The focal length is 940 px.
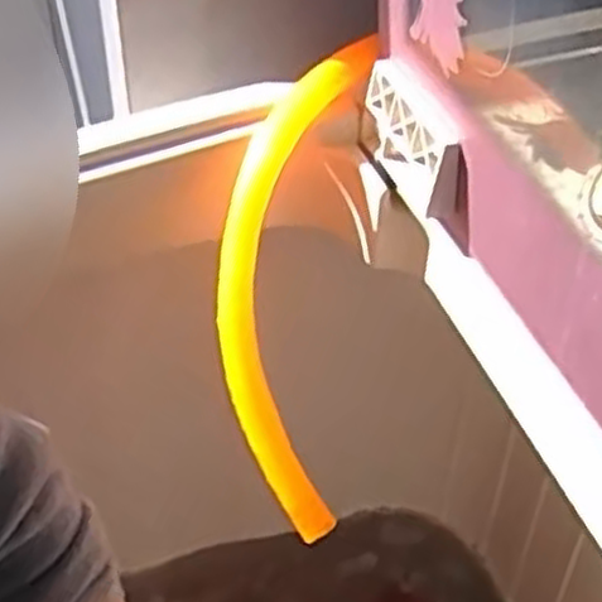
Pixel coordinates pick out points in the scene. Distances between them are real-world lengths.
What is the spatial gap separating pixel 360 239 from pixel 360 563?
379 millimetres

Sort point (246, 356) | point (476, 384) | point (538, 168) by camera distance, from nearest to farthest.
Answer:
1. point (538, 168)
2. point (246, 356)
3. point (476, 384)

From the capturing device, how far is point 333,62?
56.7cm

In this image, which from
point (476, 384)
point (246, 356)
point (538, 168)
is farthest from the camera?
point (476, 384)

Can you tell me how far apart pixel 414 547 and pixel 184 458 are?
0.265m

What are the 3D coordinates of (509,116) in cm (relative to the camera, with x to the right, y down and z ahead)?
(11.3, -10.0, 51.5)

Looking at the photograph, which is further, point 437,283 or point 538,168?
point 437,283

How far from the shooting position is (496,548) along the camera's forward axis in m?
0.859

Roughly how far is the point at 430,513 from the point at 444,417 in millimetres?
108

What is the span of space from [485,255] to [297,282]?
35.2 cm

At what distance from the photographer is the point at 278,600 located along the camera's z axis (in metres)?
0.826

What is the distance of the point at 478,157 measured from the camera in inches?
18.62

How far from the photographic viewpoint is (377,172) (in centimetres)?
55.0

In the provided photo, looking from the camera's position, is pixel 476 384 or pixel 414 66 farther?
pixel 476 384

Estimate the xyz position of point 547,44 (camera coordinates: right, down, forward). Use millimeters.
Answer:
(158, -164, 606)

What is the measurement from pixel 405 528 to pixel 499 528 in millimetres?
85

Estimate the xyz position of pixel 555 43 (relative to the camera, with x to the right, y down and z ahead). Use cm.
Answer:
(16.3, -16.5, 60.6)

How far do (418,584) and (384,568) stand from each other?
0.033 metres

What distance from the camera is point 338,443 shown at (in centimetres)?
90.0

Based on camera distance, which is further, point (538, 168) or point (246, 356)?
point (246, 356)

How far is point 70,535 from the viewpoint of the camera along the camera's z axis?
361mm

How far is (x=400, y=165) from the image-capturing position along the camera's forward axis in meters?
0.542

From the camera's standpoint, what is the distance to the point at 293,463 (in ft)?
1.764
